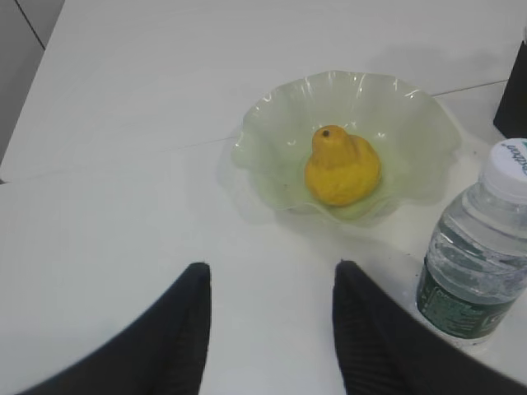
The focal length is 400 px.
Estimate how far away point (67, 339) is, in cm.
36.1
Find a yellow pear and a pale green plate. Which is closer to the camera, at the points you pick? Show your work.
Yellow pear: pixel (342, 162), depth: about 37.2 cm
Pale green plate: pixel (263, 152), depth: about 45.0 cm
Depths: 37.2 < 45.0
Answer: yellow pear
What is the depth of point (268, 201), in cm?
38.5
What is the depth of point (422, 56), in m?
0.572
